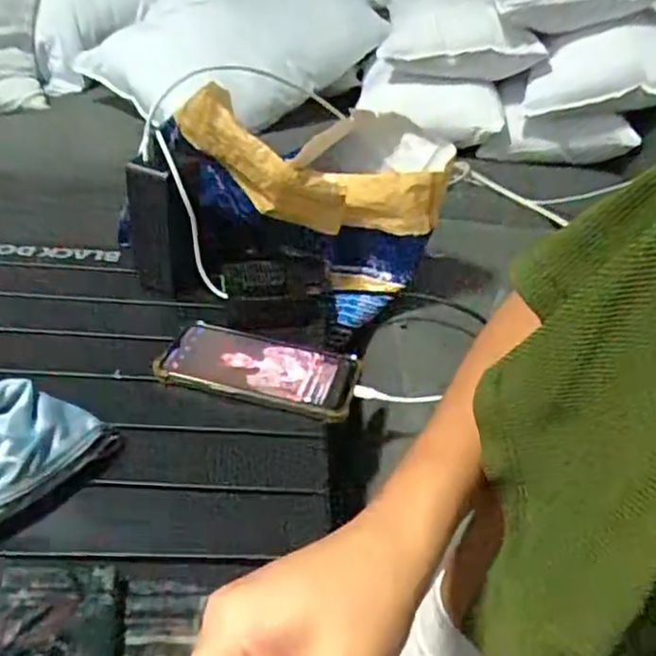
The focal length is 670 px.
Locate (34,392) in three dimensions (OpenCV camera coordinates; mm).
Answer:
(-217, 48, 498)

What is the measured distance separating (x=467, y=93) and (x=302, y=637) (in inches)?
44.57

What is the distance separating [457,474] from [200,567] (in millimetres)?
216

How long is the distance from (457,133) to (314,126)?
11.84 inches

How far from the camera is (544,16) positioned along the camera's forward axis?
105.8 cm

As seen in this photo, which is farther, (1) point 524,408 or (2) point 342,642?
(1) point 524,408

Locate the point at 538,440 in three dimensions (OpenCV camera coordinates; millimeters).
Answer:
(82, 44, 265)

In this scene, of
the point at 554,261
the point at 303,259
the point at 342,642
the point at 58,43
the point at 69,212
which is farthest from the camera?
the point at 58,43

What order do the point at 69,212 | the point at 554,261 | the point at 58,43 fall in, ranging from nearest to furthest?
the point at 554,261 → the point at 69,212 → the point at 58,43

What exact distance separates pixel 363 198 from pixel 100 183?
0.539m

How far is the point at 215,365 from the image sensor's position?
576 millimetres

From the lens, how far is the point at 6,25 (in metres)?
1.204

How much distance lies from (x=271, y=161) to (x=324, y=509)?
0.332 m

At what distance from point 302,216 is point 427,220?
0.132m

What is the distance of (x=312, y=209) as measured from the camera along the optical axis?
0.681m

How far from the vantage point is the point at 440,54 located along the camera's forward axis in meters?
1.138

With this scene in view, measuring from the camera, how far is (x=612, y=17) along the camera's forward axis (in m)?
1.063

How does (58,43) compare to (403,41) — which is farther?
(58,43)

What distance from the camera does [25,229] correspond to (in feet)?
3.502

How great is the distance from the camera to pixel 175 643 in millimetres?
380

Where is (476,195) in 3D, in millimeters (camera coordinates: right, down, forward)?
(238, -212, 1079)

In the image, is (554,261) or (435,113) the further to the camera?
(435,113)

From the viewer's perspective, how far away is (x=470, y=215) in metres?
1.076
